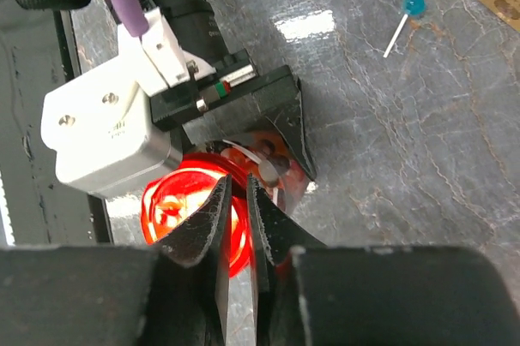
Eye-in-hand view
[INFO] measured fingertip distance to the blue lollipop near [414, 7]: 18.3 cm.
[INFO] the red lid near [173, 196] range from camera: 17.3 cm.
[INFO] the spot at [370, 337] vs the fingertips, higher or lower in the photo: Lower.
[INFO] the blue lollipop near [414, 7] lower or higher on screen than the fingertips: Higher.
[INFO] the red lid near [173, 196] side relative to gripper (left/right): Left.
